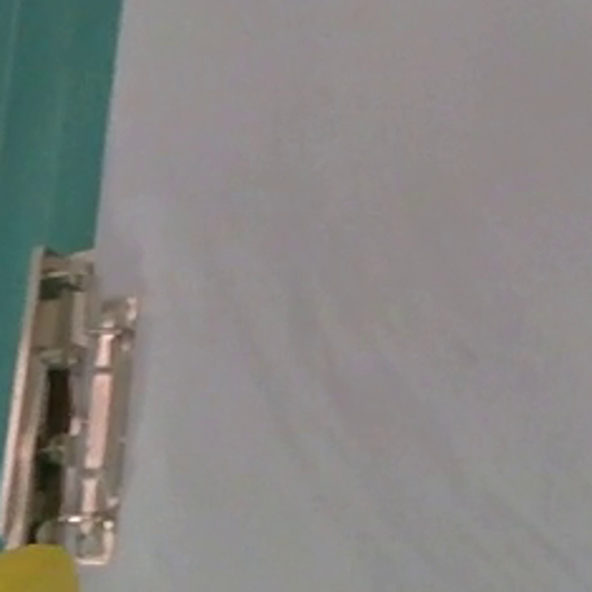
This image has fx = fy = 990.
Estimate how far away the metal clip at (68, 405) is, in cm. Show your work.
Actual span ≈ 3.0 cm
Opposite edges: (13, 398), (126, 413)
Apparent span = √((126 − 13)² + (413 − 398)²) = 114 px
Distance from the camera = focal length × actual span / apparent span = 990 × 3.0 / 114 = 26.1 cm
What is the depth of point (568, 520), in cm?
23.3
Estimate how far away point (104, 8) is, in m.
0.315
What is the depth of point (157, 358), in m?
0.269
